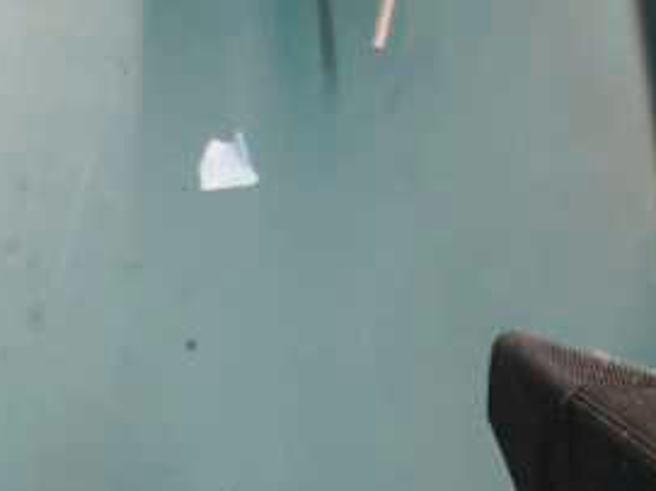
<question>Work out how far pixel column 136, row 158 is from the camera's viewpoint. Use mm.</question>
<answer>255 millimeters</answer>
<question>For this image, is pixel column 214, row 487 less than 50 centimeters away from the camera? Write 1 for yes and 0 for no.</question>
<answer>1</answer>
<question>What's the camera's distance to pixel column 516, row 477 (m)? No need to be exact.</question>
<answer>0.16 meters</answer>
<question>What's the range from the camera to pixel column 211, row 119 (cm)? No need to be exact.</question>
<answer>26 centimeters</answer>
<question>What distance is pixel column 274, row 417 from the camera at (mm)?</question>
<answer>228 millimeters</answer>
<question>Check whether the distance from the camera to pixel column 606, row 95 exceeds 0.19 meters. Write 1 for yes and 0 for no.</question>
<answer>1</answer>
